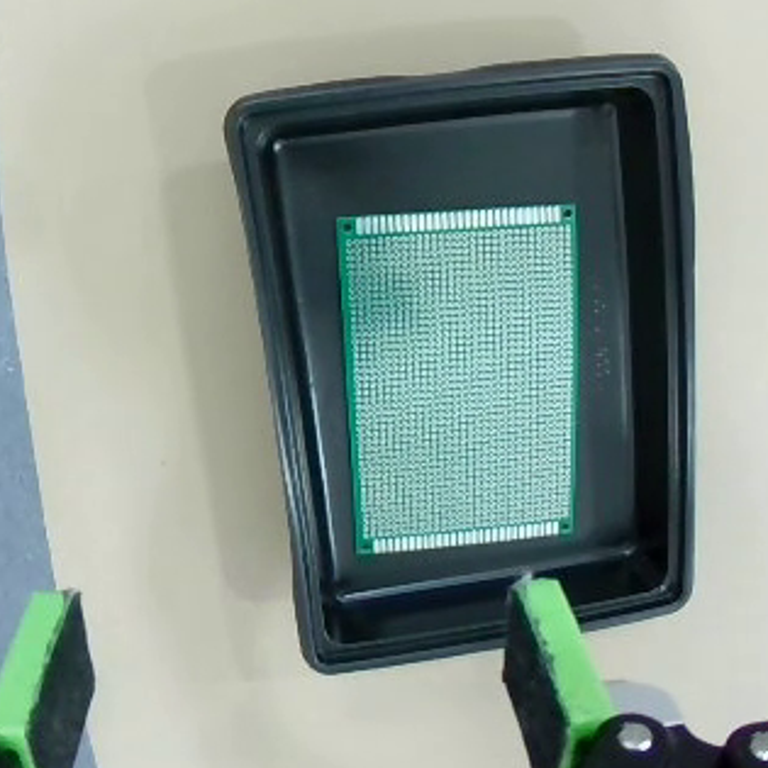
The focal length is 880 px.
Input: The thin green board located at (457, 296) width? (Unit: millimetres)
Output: around 79 mm
